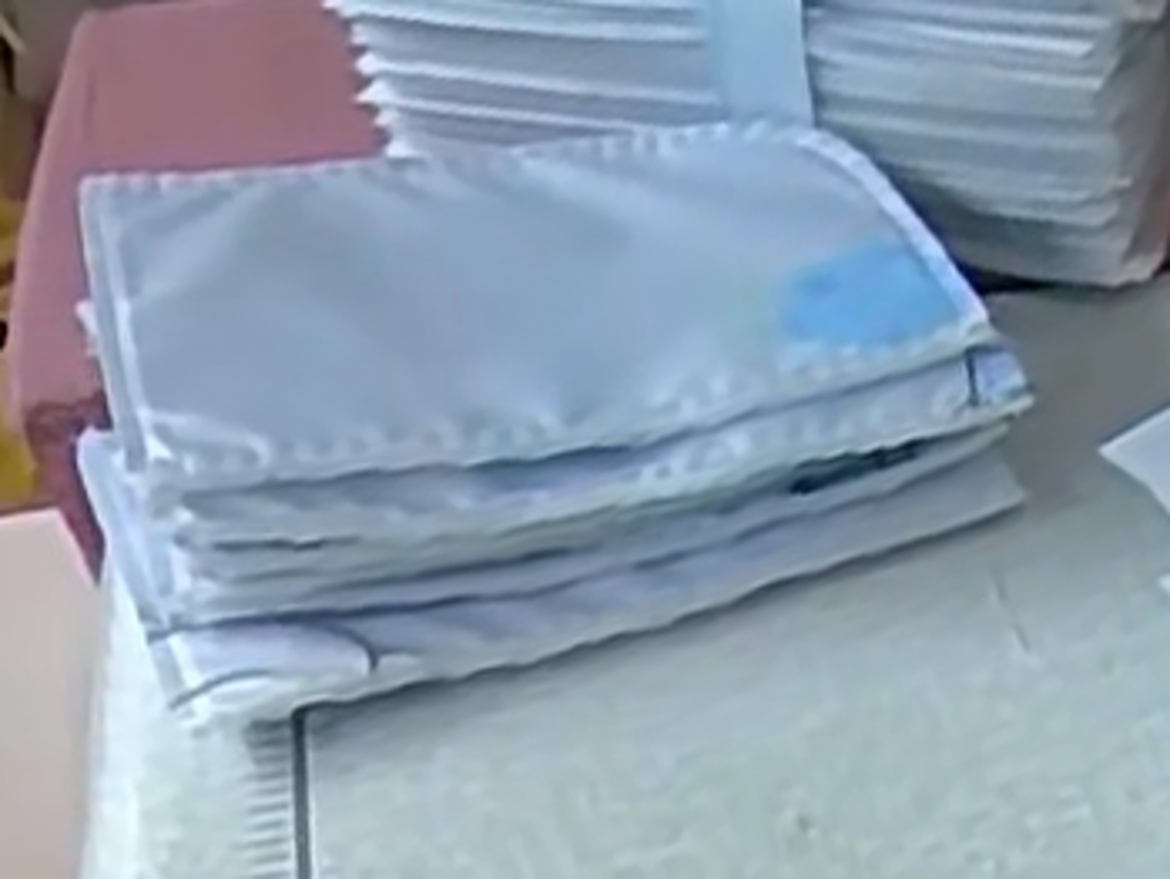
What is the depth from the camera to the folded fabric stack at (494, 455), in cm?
57.3
